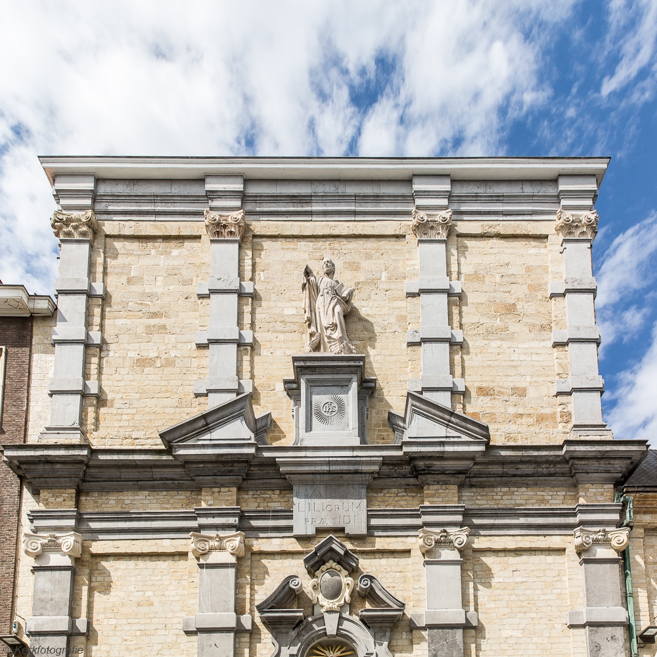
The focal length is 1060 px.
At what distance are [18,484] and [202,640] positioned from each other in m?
4.02

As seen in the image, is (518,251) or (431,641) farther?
(518,251)

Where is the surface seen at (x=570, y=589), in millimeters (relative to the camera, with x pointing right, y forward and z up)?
(3529, 15445, -3797)

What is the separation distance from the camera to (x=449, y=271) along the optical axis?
687 inches

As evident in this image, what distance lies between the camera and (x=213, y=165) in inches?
701

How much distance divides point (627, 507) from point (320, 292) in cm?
579

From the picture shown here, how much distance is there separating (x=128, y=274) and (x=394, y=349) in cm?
457

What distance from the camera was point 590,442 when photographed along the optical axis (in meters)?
15.8

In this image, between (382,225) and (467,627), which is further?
(382,225)

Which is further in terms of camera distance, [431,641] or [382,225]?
[382,225]

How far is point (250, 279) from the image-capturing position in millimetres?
17375

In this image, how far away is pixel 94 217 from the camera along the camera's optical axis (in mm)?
17672

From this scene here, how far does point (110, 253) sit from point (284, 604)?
6499 millimetres

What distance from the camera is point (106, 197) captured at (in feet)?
58.8

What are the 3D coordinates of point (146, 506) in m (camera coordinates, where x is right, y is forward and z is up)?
(-2.73, 15.89, -2.67)

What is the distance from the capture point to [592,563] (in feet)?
50.5

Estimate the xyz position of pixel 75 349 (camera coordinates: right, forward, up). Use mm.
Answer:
(-4000, 16734, -327)

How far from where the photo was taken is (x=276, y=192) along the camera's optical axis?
17969 mm

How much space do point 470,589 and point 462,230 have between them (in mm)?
5930

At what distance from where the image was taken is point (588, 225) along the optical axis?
57.6ft

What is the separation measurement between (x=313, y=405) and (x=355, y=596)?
2919mm
